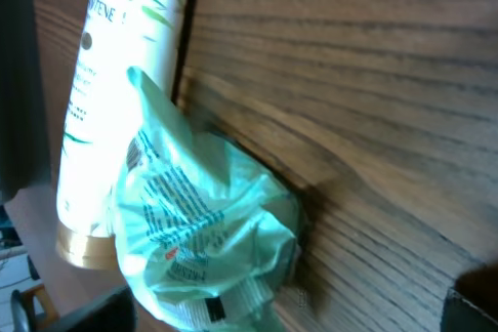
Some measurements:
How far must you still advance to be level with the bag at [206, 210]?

1.2 in

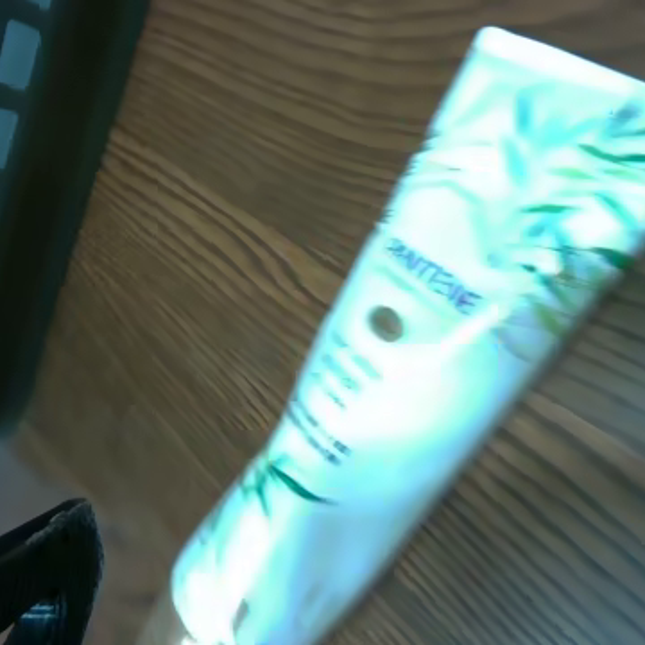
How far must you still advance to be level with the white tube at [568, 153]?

3.0 in

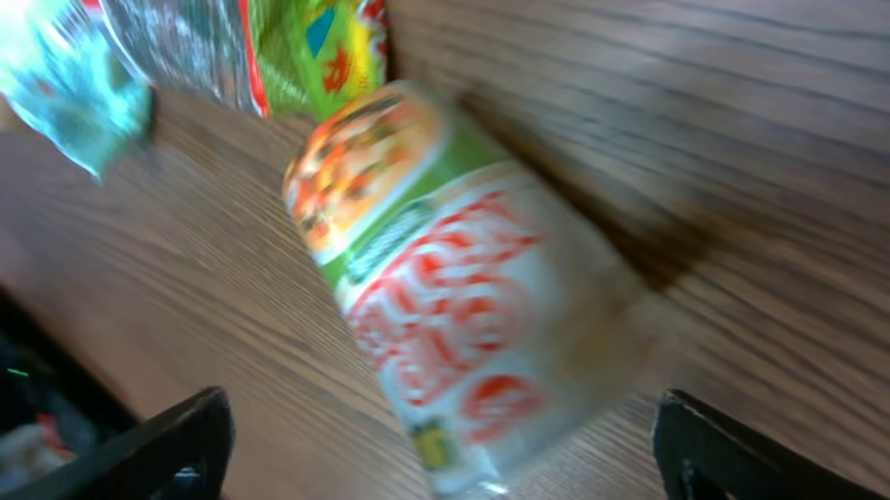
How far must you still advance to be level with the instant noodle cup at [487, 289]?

1.1 in

